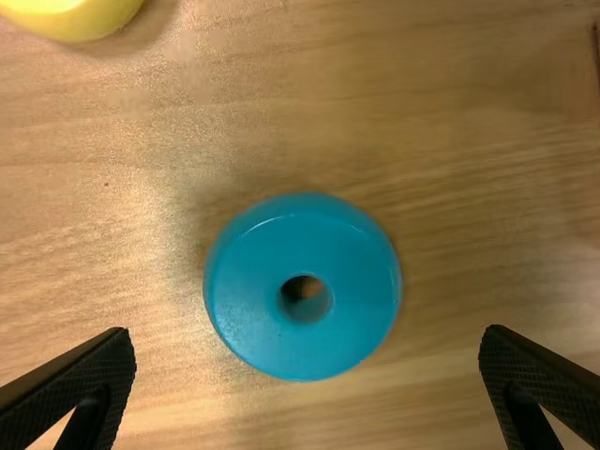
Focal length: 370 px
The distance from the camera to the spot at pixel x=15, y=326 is 13.3cm.
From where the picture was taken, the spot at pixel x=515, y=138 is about 11.9cm away.
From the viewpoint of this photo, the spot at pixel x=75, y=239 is 12.5cm away.
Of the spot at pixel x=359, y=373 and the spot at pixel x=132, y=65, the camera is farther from the spot at pixel x=359, y=373.
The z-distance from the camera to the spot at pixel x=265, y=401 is 14.3cm.
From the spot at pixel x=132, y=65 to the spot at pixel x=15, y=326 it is 10.3cm.
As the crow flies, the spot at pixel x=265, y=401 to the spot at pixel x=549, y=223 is 12.4cm.
